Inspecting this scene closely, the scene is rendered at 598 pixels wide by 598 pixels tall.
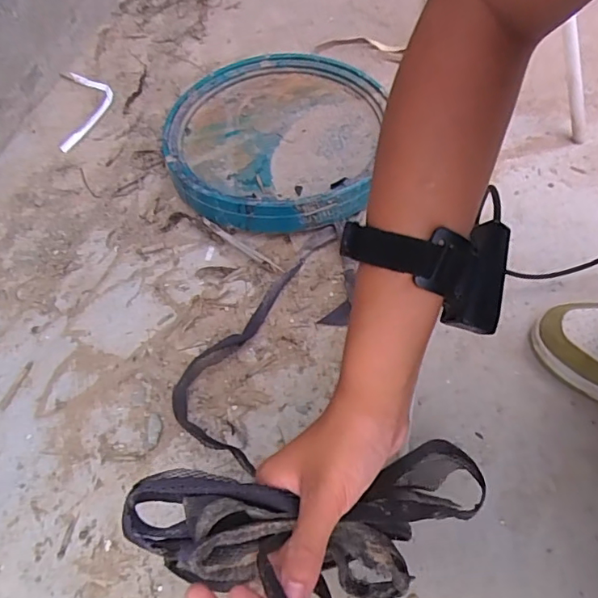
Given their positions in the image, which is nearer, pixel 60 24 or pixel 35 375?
pixel 35 375

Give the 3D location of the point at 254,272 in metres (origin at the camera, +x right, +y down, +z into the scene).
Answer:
(-0.049, -0.029, 0.574)

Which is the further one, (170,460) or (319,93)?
(319,93)

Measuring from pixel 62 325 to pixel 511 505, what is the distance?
1.515 ft

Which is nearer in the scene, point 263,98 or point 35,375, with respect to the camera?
point 35,375

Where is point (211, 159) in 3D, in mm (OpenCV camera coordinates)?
(-109, -174, 645)

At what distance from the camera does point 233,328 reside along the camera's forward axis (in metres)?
0.54

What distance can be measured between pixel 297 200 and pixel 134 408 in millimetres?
282

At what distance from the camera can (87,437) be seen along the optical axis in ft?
1.55

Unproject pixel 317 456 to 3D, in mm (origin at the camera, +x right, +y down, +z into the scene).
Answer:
(10, 89, 292)

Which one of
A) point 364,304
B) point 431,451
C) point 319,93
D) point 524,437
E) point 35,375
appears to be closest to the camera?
point 364,304

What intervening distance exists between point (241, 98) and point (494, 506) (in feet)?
1.90

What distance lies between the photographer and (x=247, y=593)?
27.4 cm

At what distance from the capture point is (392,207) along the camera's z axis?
11.26 inches

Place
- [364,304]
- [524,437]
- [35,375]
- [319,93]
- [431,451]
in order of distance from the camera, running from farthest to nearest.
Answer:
[319,93] → [35,375] → [524,437] → [431,451] → [364,304]

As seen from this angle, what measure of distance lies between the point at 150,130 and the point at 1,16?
22.2 centimetres

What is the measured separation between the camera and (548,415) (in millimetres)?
467

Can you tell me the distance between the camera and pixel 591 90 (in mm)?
715

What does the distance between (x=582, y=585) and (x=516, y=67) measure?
370 mm

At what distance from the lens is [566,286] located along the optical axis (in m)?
0.55

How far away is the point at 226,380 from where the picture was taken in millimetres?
497

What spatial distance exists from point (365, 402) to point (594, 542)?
0.26m

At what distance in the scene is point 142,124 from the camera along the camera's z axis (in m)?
0.72
